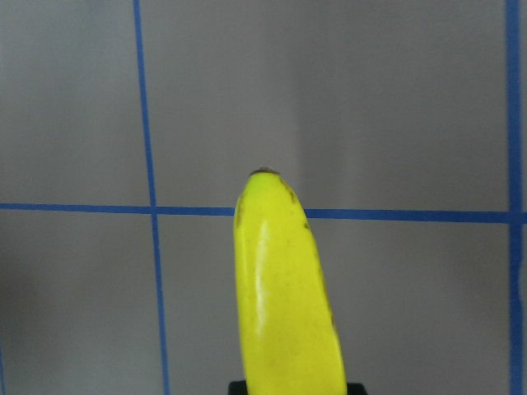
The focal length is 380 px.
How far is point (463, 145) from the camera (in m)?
0.328
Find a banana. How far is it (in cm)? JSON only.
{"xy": [291, 354], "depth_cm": 13.7}
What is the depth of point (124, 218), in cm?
51.9
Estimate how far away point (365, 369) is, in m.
0.386
